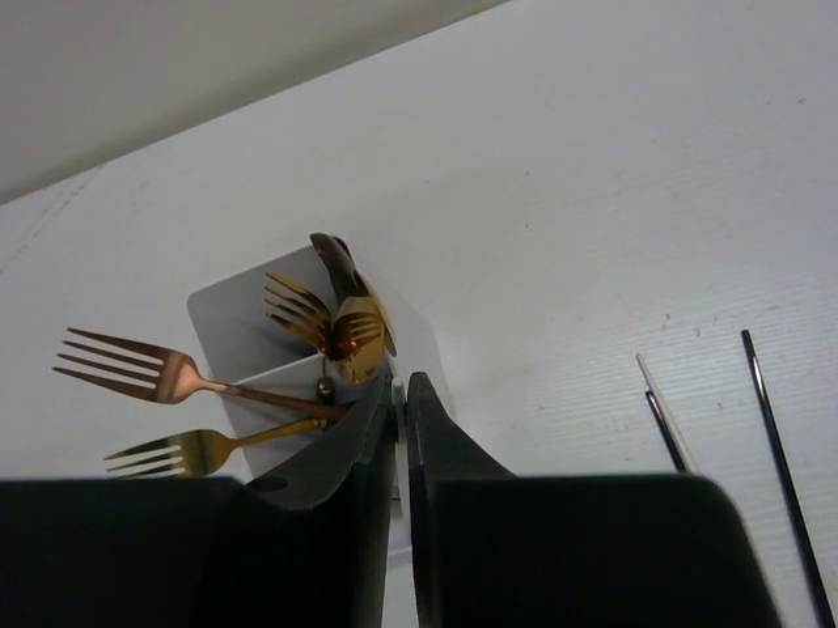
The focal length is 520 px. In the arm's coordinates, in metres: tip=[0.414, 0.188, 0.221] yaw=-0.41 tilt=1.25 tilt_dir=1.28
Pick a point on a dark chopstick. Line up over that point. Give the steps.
Dark chopstick: at (792, 504)
Going straight down, the gripper lands at: (517, 451)
Error right in the image ≈ 0.141 m
Error up in the image ≈ -0.033 m
Image right, in the arm's axes = (cos(yaw), sin(yaw)) = (cos(-0.41), sin(-0.41)) = (0.917, -0.399)
Image up, in the arm's axes = (-sin(yaw), cos(yaw)) = (0.399, 0.917)
Move = error right × image right + error up × image up = 0.141 × (0.917, -0.399) + (-0.033) × (0.399, 0.917) = (0.116, -0.087) m
Goal = tip + move = (0.414, 0.188) + (0.116, -0.087) = (0.530, 0.101) m
Distance to move = √(0.116² + (-0.087)²) = 0.145 m
Already lined up (within 0.02 m)? 0.145 ≥ 0.02, so no
